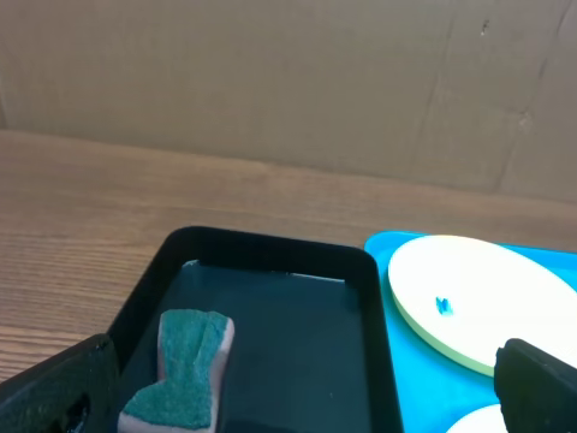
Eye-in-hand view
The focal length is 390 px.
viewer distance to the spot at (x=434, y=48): 52.0 centimetres
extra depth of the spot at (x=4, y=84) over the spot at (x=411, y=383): 31.1 centimetres
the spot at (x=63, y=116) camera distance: 61.4 centimetres
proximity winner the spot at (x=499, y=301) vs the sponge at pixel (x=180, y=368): the sponge at pixel (x=180, y=368)
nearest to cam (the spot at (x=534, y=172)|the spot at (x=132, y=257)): the spot at (x=132, y=257)
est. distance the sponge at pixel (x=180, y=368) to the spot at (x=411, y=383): 16.7 centimetres
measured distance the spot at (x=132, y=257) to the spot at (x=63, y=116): 35.8 centimetres
